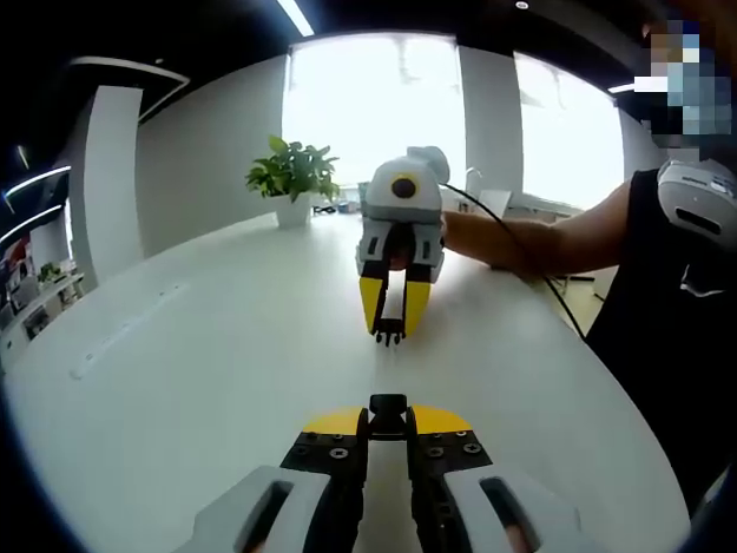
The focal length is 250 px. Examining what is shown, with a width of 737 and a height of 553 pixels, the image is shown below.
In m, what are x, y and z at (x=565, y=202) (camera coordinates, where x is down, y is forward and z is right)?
(-0.842, 1.976, 2.080)

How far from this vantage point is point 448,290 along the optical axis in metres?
0.319

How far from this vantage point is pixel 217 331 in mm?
241

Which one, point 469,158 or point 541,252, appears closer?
point 541,252

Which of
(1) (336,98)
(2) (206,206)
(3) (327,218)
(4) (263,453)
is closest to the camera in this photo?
(4) (263,453)

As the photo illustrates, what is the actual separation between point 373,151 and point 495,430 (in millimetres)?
2439

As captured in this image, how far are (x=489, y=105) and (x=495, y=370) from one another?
2.599m

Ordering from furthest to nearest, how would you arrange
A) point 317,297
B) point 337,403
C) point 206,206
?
point 206,206, point 317,297, point 337,403

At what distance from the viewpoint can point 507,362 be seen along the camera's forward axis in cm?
17.9

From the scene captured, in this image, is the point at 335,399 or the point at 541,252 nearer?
the point at 335,399

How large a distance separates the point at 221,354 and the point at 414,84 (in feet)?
8.668

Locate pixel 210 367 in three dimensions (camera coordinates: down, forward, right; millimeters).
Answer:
(80, 185, -146)

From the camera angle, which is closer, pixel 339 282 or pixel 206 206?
pixel 339 282

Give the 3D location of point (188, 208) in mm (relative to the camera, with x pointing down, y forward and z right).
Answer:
(-852, 2350, -2168)

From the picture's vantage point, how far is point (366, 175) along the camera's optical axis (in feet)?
7.459

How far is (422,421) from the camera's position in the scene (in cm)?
8.7

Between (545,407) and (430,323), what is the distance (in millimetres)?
141

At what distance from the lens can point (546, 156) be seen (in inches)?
73.16

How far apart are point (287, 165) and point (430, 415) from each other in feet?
3.048

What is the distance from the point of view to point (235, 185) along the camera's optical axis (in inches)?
89.27

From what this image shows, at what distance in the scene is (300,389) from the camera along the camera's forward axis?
167 mm

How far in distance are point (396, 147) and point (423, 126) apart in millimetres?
346

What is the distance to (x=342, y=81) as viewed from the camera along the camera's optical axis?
1.936 metres
